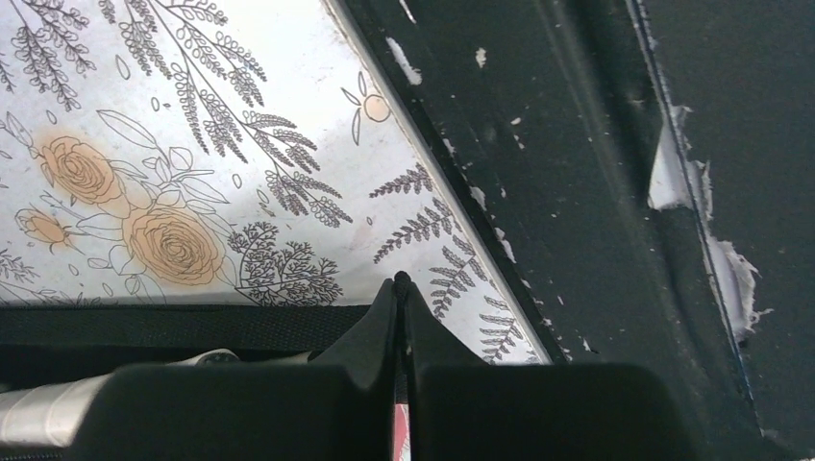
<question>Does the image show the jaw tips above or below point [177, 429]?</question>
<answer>above</answer>
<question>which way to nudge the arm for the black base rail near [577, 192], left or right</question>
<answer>right</answer>
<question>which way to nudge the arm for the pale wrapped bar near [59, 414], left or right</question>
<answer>left</answer>
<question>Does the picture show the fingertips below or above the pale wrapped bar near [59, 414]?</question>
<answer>above</answer>
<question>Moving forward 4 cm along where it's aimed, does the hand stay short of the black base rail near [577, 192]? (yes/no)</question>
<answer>no</answer>
